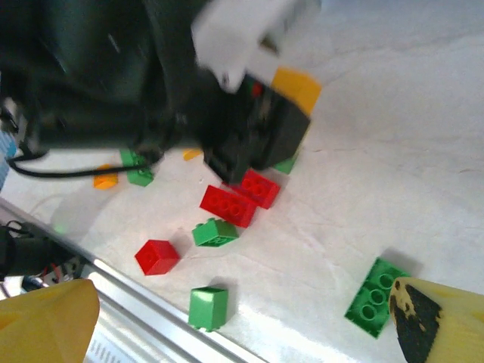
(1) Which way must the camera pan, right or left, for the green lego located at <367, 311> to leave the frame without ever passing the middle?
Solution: left
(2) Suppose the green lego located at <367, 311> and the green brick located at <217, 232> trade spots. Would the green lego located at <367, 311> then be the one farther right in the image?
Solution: no
